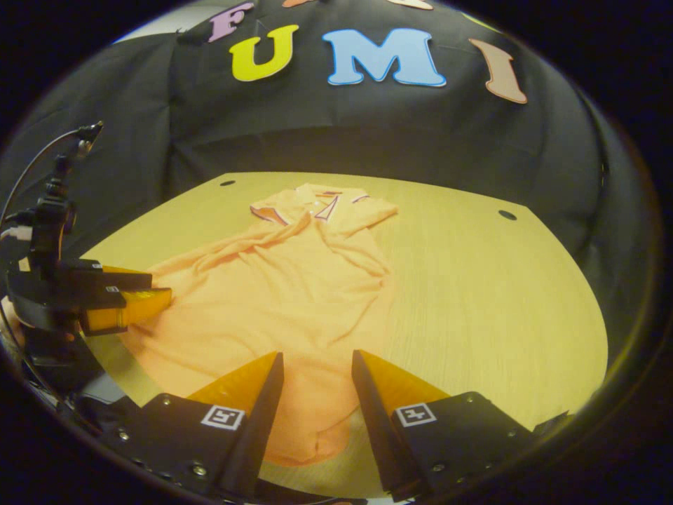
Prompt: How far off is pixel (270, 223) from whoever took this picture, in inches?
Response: about 15.0 inches

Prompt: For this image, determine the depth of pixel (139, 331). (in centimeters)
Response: about 17.6 centimeters

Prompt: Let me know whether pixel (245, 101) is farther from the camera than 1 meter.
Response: no

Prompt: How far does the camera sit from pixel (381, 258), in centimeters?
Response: about 29.7 centimeters

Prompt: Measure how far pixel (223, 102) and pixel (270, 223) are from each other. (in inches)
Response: about 28.0 inches

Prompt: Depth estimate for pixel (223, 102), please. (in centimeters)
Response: about 60.1 centimeters

